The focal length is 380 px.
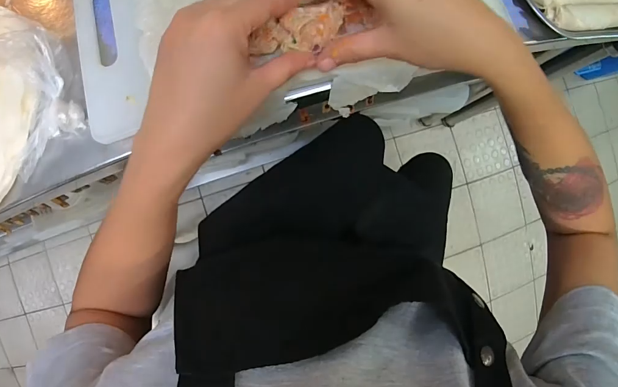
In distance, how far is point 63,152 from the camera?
27.2 centimetres

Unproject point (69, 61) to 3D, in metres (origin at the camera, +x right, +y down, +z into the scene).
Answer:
(-0.200, -0.118, 0.260)

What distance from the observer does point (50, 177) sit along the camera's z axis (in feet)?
0.90

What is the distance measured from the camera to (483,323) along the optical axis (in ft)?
0.76

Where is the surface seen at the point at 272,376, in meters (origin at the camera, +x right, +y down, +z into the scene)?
(-0.017, 0.099, 0.186)

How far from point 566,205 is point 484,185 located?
1016mm

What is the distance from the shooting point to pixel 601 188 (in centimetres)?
24.1

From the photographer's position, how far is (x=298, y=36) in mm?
247

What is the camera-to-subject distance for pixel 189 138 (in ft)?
0.67

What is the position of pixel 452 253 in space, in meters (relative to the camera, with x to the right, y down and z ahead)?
(0.459, 0.181, 1.123)

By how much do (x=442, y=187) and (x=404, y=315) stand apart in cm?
50.9

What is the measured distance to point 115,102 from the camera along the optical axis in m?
0.25

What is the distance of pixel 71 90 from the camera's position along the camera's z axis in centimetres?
26.5

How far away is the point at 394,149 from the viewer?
45.04 inches
